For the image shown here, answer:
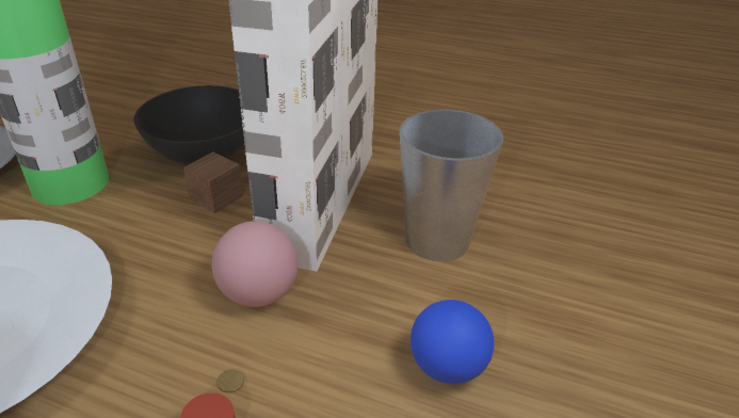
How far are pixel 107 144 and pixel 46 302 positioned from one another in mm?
255

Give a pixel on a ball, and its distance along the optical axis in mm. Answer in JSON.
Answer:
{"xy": [255, 263], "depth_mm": 429}

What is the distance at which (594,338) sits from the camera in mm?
457

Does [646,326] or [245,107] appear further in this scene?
[646,326]

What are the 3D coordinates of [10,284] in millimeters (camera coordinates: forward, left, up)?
(475, 296, -62)

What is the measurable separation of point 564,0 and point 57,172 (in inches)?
36.12

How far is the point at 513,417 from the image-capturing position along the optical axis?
39.9 centimetres

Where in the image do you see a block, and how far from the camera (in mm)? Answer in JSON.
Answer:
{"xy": [213, 181], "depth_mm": 549}

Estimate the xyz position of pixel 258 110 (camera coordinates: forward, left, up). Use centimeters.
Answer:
(42.5, 8.0, 7.1)

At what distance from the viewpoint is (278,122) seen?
426 millimetres

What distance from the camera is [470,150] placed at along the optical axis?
0.52m

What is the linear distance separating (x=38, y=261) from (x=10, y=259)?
2.7cm

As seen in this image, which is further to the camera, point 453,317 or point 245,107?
point 245,107

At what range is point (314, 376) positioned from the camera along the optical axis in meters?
0.42

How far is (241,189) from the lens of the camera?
0.58 meters

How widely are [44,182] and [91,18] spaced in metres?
0.55

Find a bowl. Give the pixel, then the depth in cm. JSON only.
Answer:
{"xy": [192, 123], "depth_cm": 68.2}

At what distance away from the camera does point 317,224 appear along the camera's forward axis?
480 millimetres

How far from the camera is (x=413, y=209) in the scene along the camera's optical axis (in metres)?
0.50
